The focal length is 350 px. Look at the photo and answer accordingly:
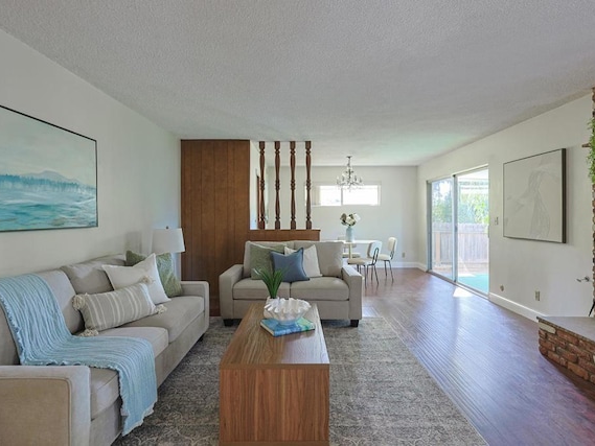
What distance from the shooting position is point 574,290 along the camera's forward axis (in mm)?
3554

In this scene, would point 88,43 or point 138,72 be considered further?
point 138,72

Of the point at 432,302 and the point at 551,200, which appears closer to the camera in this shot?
the point at 551,200

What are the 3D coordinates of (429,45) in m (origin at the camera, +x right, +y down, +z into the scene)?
(0.88, -1.19, 2.37)

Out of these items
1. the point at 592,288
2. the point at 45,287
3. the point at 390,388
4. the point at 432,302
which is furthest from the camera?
the point at 432,302

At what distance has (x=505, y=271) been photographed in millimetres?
4777

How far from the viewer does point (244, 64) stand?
105 inches

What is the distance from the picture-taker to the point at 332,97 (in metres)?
3.40

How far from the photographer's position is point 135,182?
396 cm

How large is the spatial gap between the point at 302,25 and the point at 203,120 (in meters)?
2.39

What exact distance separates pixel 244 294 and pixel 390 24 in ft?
9.81

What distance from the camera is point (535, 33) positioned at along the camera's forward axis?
87.7 inches

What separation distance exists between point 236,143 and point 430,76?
3132 mm

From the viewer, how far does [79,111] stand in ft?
9.73

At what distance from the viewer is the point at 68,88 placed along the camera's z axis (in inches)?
111

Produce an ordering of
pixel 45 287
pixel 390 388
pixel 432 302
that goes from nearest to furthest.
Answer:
pixel 45 287, pixel 390 388, pixel 432 302

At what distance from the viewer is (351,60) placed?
8.48 feet

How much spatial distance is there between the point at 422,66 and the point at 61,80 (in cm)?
279

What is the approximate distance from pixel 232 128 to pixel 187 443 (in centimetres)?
363

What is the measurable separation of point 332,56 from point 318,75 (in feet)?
1.13

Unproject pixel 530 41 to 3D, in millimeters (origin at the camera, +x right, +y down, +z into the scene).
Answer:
(1534, -1196, 2320)

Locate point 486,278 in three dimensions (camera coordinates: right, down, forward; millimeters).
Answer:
(2999, 879, 5589)
